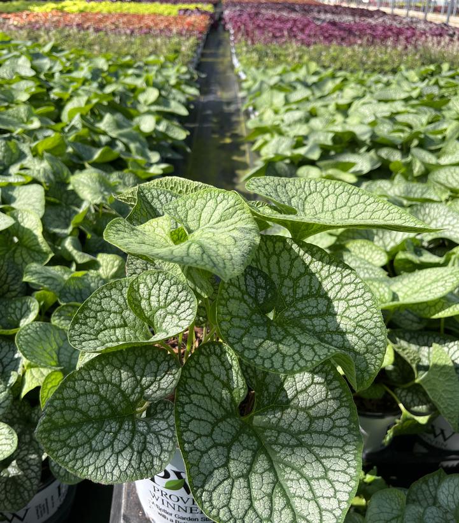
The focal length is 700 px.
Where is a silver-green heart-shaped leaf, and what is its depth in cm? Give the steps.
Pixel: (328, 207)
Endpoints: (246, 186), (430, 229)
Apparent size = sqrt((430 - 246)^2 + (229 - 186)^2) = 189 px
Actual size ≈ 16.4 cm
Distance = focal length * actual size / apparent size = 700 * 16.4 / 189 = 60.7 cm
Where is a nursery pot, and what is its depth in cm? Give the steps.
Pixel: (375, 429)
Endpoints: (364, 453), (382, 412)
Apparent size = sqrt((382 - 364)^2 + (453 - 412)^2) = 45 px
Actual size ≈ 5.1 cm
Distance = focal length * actual size / apparent size = 700 * 5.1 / 45 = 79.3 cm
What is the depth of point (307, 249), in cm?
58.8
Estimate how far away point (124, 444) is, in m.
0.554
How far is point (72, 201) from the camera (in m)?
1.023
